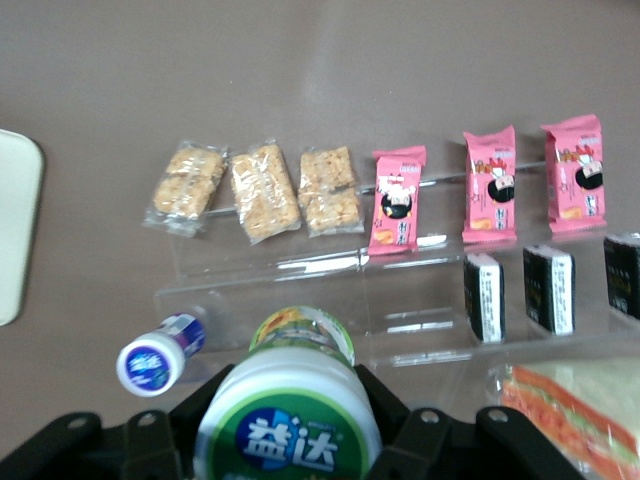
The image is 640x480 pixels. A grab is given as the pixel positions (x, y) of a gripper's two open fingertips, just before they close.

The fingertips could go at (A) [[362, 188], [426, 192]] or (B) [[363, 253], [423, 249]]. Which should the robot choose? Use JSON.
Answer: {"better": "A", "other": "off_balance"}

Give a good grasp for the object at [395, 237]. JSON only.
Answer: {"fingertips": [[363, 203], [421, 207]]}

